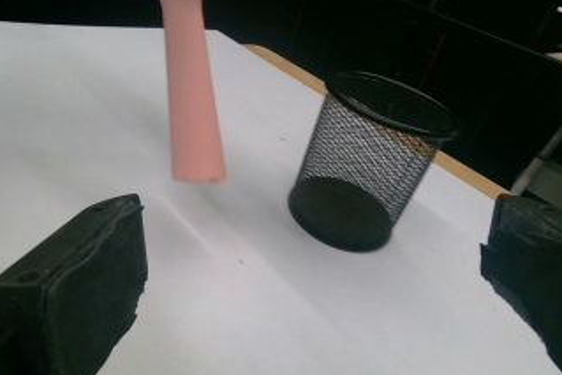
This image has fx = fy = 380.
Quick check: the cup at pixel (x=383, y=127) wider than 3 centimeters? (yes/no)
yes
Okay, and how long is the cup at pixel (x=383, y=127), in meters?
approx. 0.13 meters
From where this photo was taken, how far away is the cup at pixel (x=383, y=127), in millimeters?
approx. 214 millimeters
